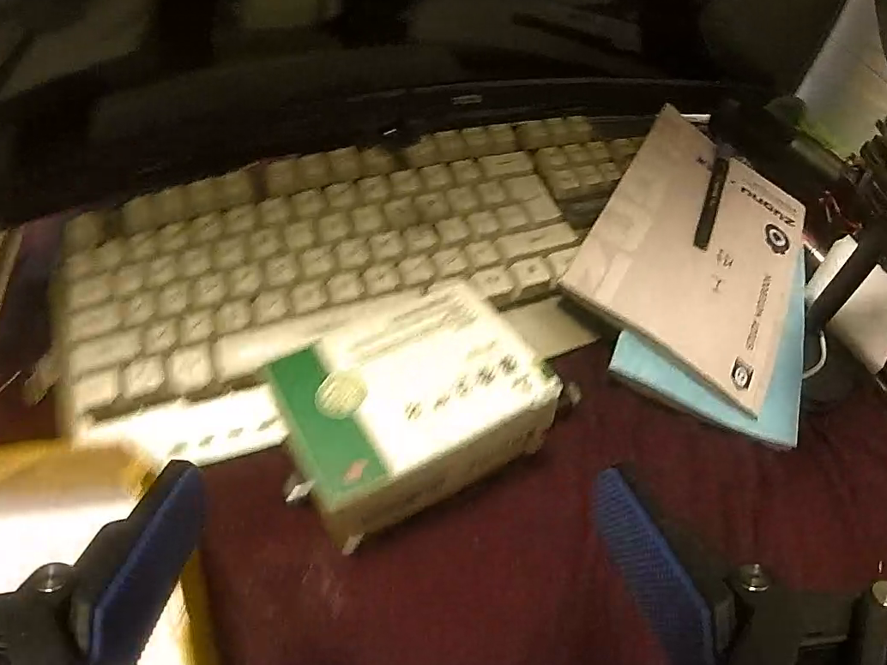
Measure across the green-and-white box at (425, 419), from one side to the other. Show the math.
Real size ≈ 8.0 cm
Opposite edges: (371, 314), (461, 488)
Size in pixels = √((461 − 371)² + (488 − 314)²) = 196 px
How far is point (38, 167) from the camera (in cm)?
22.4
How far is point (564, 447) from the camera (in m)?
0.240
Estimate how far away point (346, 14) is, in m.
0.225
